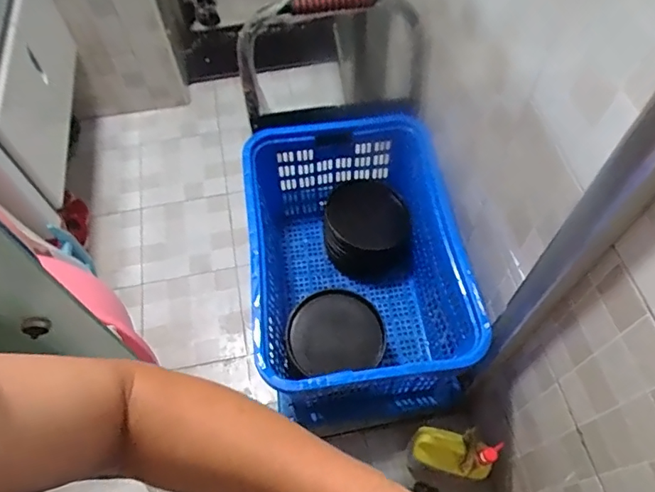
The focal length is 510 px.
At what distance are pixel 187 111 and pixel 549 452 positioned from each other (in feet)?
4.717

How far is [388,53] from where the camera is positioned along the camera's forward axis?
1529 millimetres

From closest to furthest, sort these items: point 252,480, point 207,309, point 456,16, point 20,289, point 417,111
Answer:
point 252,480
point 20,289
point 456,16
point 417,111
point 207,309

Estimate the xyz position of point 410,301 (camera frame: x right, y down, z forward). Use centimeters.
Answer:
(21.6, 14.3, 131.7)

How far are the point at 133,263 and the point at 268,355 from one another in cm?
70.9

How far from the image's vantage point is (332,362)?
115.8cm

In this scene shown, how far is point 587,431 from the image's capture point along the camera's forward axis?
79.4 centimetres

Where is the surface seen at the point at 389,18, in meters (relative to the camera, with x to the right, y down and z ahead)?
(0.166, -0.607, 1.352)

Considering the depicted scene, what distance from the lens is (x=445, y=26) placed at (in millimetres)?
1083

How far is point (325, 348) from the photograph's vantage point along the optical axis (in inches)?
46.06

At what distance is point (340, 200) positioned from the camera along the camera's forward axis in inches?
57.14

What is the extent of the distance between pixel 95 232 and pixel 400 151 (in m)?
0.933

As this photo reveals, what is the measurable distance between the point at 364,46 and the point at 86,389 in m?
1.453

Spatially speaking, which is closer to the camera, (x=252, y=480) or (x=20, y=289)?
(x=252, y=480)

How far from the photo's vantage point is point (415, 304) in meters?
1.306

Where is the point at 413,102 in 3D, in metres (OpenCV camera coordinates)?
(0.207, -0.343, 1.212)

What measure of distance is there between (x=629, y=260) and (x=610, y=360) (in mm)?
178

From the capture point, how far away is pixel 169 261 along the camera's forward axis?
5.057 feet

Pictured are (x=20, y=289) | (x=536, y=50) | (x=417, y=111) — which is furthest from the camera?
(x=417, y=111)

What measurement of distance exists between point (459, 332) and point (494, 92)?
52.5 cm

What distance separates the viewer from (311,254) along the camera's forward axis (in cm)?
142.5

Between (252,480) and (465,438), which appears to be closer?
(252,480)
